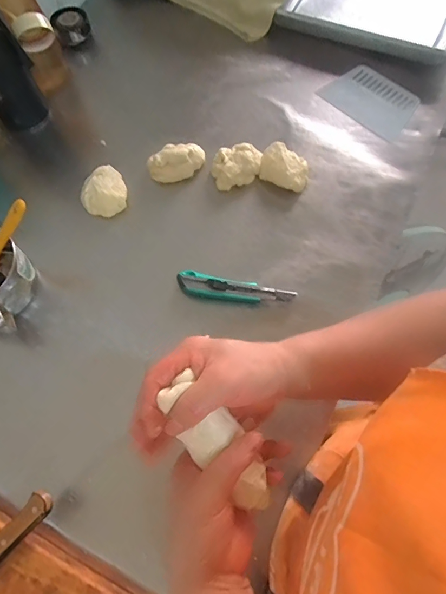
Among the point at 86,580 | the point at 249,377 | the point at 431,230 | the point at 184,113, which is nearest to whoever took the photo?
the point at 249,377

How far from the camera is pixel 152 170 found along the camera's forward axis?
682 mm

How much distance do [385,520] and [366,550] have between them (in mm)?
20

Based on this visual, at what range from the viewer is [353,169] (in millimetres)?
683

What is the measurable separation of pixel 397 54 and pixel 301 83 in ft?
0.56

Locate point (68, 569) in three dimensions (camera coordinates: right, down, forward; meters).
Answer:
(-0.173, 0.305, 0.448)

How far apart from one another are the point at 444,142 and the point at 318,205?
984 millimetres

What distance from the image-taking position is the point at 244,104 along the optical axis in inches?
28.76

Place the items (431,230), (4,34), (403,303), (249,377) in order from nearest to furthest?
(249,377) → (403,303) → (4,34) → (431,230)

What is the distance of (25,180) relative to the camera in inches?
30.81

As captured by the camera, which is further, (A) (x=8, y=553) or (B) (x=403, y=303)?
(A) (x=8, y=553)

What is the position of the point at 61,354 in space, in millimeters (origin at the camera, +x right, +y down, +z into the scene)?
(-247, 88, 613)

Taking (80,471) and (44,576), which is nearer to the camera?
(44,576)

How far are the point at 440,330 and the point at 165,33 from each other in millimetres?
799

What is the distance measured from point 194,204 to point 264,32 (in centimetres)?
38.8

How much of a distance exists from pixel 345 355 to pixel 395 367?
0.04 metres

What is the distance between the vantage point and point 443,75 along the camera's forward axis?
697 mm

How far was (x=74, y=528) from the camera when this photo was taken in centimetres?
51.4

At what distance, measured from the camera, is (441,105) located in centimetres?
71.1

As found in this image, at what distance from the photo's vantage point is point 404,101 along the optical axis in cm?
70.8

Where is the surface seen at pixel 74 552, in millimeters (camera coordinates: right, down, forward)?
(-180, 310, 486)

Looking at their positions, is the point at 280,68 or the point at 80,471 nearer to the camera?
the point at 80,471

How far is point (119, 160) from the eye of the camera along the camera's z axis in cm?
72.8
